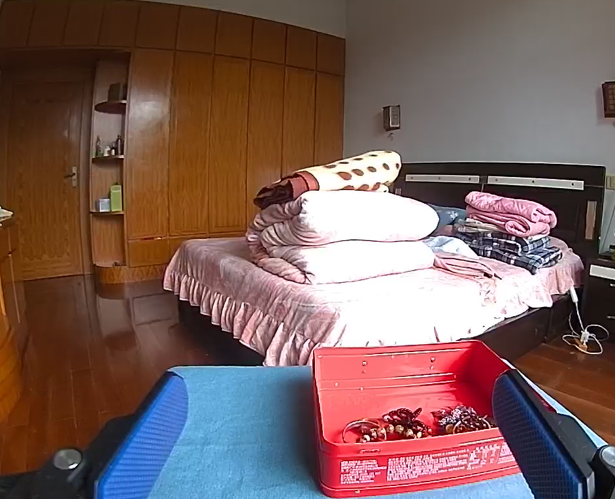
1. Where along the depth axis is the point at column 168, row 159, counting from the camera? I need it in meters. A rough figure will do.
3.3m.
2. What's the distance to the point at column 482, row 228 from the camera position? I need it in meters. A rough figure will do.
I'd say 2.0m.
3. Range to the point at column 238, row 127? I need it in meters. A rough figure will do.
That's 3.6m.
4. Does the camera see the point at column 331, row 86 at a greater distance than the point at column 144, row 53? (Y/N)
Y
5. Using depth, how far is the point at column 238, row 127 from the point at column 144, row 53? I need it in meters. A rough figure will do.
About 1.2m, straight-line.
